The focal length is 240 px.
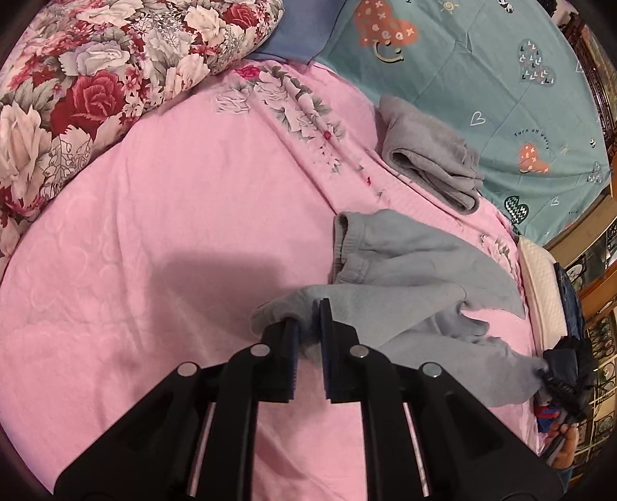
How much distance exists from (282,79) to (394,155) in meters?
0.229

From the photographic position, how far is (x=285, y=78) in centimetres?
33.2

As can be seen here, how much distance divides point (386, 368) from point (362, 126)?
1.310 ft

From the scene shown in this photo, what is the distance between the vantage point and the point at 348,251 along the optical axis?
21.5 centimetres

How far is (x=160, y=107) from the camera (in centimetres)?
20.6

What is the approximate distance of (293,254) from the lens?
0.201m

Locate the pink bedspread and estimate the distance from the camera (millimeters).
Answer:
[154,231], 151 millimeters

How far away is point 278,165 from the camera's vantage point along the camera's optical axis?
24.7 centimetres

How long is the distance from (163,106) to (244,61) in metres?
0.243

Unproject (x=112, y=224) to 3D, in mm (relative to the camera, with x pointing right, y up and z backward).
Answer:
(-144, 15, -130)

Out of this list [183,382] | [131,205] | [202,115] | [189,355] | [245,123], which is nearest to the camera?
[183,382]

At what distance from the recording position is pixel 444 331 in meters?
0.221

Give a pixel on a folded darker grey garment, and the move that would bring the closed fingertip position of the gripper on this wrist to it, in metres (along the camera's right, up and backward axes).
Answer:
(432, 154), offset (0.193, 0.176, -0.183)

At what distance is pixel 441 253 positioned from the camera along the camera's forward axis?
0.292 metres

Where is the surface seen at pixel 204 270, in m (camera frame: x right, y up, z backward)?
(-0.074, -0.018, -0.158)

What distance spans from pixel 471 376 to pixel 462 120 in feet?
1.899

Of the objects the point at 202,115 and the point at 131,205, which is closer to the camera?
the point at 131,205

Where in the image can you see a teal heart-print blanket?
(482,77)

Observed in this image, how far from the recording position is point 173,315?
131 mm

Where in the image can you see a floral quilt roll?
(96,77)
